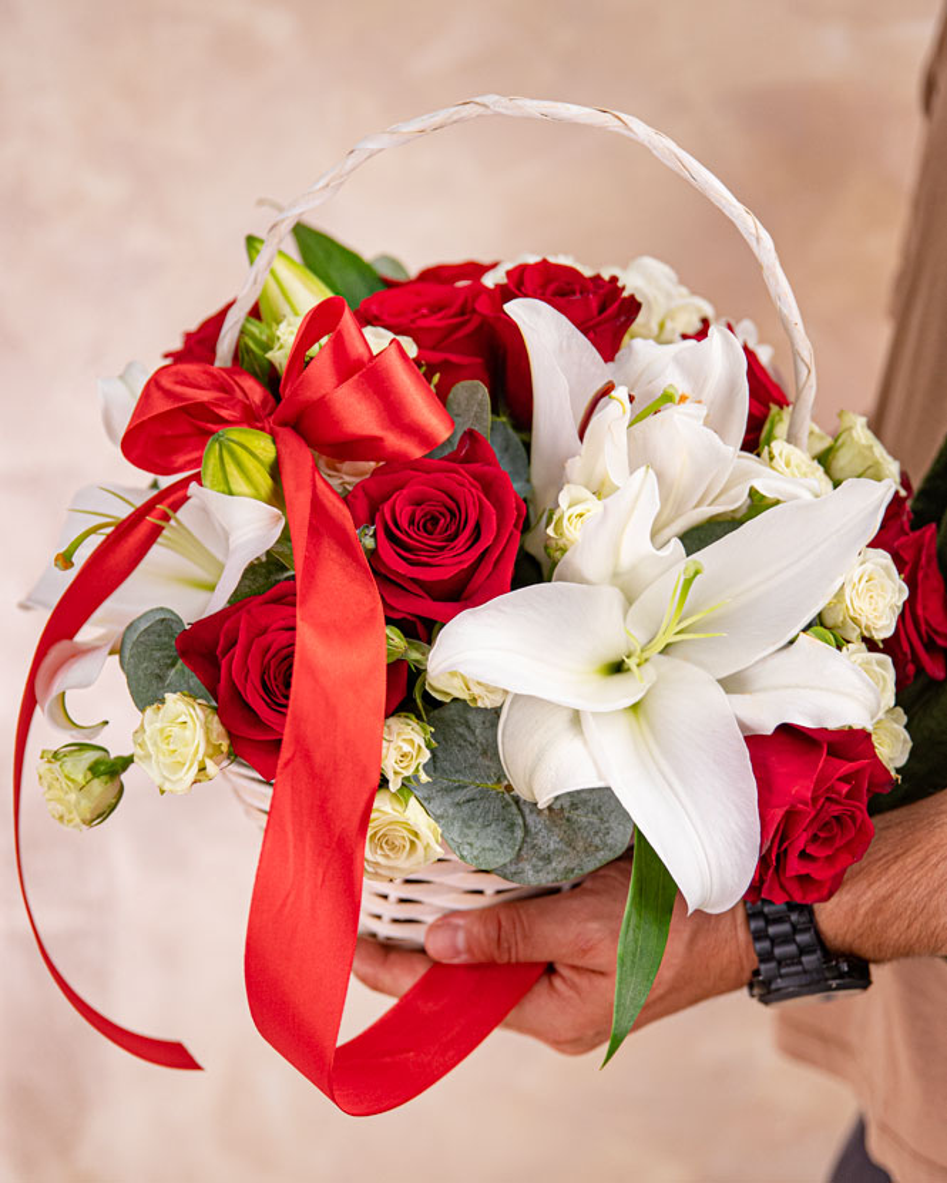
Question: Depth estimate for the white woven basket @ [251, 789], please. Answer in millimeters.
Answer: 713 millimeters.

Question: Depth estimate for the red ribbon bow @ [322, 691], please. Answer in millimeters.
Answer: 618 millimeters.

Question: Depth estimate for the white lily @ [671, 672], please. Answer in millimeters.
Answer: 650 millimeters.

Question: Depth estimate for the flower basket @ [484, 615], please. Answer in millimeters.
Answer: 615 millimeters.

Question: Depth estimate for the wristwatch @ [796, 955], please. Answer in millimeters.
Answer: 759 millimeters.

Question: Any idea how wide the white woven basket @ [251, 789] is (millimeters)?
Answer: 226 millimeters.

